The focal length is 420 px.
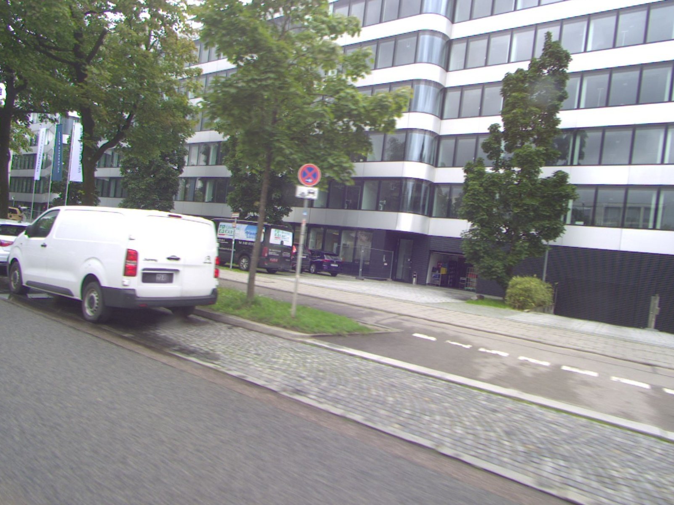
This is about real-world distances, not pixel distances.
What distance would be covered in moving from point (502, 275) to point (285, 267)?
9815 mm

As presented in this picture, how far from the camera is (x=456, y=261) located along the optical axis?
1243 inches

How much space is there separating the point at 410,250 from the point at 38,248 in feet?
85.2

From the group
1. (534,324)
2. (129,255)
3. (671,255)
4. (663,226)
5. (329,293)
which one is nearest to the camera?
(129,255)

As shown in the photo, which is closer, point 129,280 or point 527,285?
point 129,280

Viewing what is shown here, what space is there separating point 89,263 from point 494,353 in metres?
7.15

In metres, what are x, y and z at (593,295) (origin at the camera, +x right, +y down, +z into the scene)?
(14.02, 2.24, 21.98)

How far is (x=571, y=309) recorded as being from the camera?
2253cm

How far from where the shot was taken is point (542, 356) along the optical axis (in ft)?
24.1

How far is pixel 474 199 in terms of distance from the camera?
18072mm

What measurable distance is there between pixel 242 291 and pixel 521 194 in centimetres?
1420

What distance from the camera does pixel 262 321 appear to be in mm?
8084

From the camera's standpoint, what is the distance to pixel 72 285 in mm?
7525

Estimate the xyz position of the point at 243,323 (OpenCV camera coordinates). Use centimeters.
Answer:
(-178, 131, 798)

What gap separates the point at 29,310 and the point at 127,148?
9.80 m

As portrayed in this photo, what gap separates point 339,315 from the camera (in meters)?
9.44

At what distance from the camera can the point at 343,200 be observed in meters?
29.8

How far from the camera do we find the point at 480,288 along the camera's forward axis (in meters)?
25.5

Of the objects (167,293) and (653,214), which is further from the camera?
(653,214)

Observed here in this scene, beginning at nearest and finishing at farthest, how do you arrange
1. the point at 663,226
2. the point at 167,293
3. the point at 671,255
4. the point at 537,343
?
the point at 167,293
the point at 537,343
the point at 671,255
the point at 663,226

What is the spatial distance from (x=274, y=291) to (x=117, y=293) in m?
5.85

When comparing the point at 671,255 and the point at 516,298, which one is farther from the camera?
the point at 671,255

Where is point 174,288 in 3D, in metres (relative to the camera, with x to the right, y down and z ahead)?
(-2.74, 0.59, 7.17)
